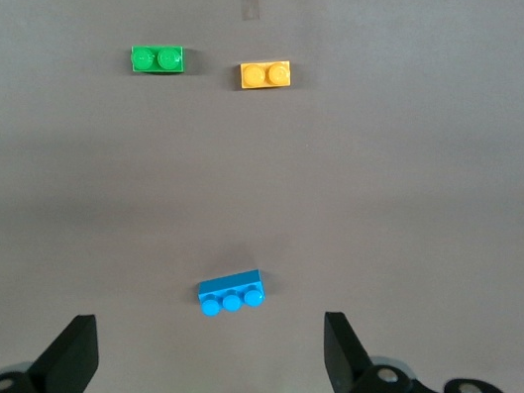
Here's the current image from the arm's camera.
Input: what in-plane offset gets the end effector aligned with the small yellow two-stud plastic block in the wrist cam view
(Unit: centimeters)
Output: Right 3.5 centimeters, up 16.0 centimeters
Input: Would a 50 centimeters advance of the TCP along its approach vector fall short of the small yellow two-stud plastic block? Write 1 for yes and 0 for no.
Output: 0
